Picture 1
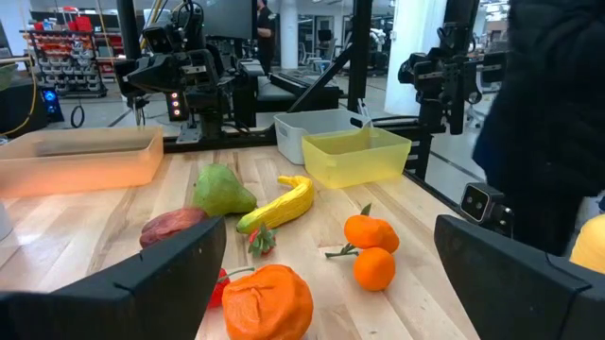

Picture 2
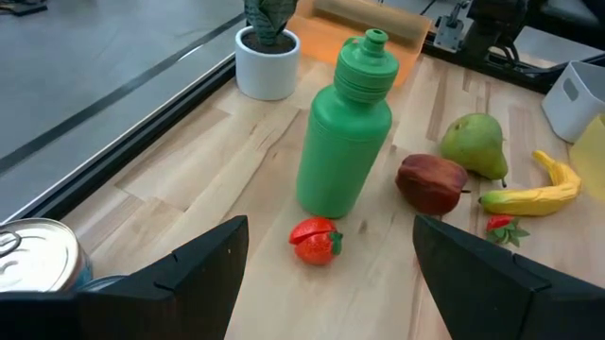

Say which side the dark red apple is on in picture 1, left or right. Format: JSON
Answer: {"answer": "left"}
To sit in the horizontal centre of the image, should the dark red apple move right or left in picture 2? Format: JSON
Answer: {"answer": "left"}
